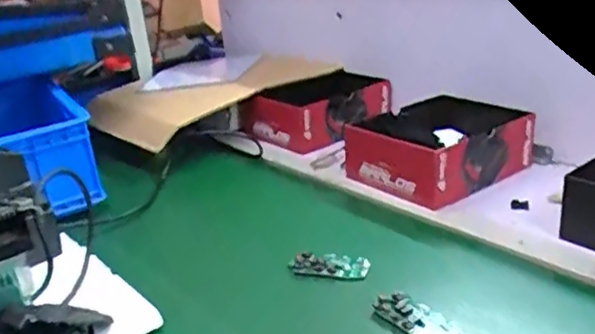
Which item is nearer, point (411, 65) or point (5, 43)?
point (5, 43)

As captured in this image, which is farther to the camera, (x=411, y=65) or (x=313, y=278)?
(x=411, y=65)

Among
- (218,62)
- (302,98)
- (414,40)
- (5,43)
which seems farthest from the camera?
(218,62)

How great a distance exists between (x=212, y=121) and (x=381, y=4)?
0.450m

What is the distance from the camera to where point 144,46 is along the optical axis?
1387 millimetres

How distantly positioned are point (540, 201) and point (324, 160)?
14.60 inches

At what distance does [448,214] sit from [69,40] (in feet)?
2.223

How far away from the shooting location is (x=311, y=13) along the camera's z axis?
1.308 metres

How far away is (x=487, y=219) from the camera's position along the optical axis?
825 mm

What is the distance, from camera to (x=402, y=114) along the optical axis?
3.399 ft

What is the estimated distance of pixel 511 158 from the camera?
0.950 metres

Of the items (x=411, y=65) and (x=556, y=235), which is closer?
(x=556, y=235)

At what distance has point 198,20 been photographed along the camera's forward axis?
1.831 meters

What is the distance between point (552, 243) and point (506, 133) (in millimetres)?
232

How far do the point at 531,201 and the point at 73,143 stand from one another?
26.09 inches

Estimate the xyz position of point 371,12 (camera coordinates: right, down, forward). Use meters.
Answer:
(0.160, -0.332, 1.318)

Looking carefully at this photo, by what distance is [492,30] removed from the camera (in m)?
1.426

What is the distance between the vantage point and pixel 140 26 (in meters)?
1.374

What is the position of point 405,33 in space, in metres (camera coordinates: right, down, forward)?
(0.241, -0.298, 1.368)

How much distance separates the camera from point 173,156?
107.0cm

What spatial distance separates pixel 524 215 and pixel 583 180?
5.23 inches

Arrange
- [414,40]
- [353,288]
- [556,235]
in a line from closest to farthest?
[353,288]
[556,235]
[414,40]

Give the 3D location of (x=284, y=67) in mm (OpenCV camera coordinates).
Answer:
(-28, -207, 1282)
